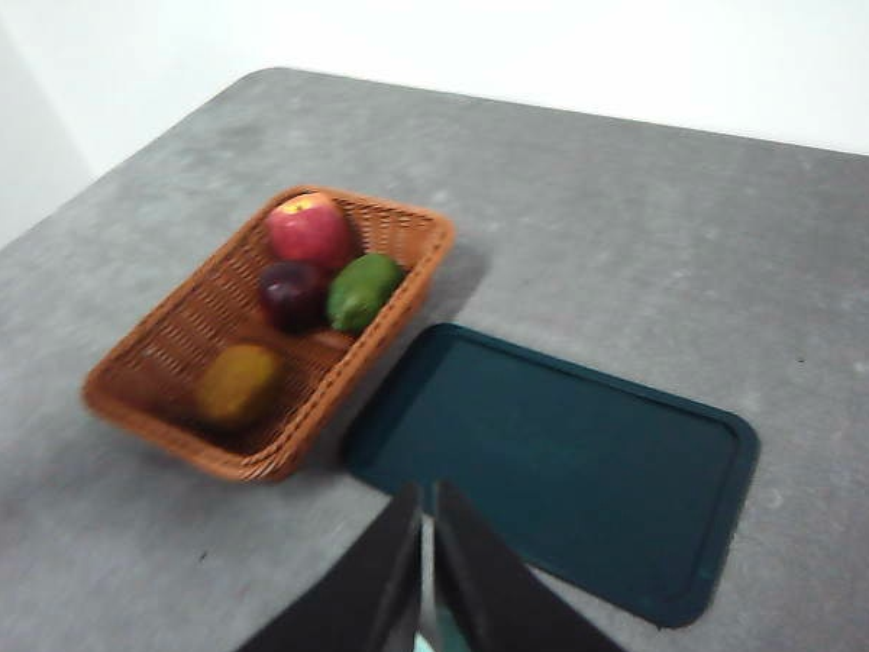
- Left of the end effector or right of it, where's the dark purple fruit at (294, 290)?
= left
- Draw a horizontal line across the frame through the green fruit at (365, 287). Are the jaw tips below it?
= yes
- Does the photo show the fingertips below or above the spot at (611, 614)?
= above
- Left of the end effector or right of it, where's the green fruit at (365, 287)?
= left
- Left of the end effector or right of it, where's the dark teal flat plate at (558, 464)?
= right
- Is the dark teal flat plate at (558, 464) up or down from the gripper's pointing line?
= down
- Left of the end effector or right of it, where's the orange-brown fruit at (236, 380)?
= left
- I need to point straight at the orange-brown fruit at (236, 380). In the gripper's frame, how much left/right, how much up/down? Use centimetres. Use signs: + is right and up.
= [-13.8, -12.6]
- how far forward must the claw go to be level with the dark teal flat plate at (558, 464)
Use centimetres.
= 29.3
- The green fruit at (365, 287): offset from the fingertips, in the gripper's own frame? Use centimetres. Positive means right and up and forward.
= [-4.7, -7.4, 40.3]
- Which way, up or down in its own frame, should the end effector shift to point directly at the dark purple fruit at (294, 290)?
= down
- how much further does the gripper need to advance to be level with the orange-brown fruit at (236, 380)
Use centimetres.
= 33.6
